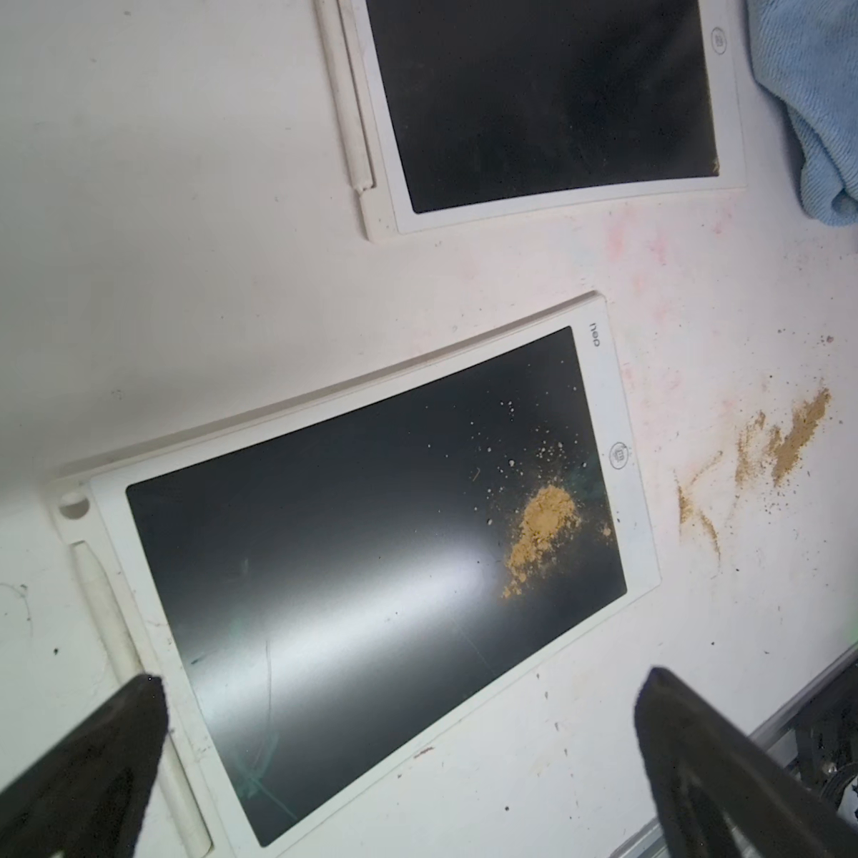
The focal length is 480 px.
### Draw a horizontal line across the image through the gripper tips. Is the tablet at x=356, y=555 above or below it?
Above.

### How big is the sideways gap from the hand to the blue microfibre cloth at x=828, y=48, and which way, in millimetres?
Right by 250 millimetres.

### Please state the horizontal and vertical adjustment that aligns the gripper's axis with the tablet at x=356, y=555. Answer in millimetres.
Left by 19 millimetres / down by 49 millimetres.

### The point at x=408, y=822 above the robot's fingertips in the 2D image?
No.

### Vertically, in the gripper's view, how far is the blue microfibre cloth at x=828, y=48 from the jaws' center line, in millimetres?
Up by 144 millimetres.

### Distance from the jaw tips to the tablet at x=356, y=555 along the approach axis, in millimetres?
94 millimetres.

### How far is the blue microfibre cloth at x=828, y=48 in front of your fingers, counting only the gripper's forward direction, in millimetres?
282 millimetres.

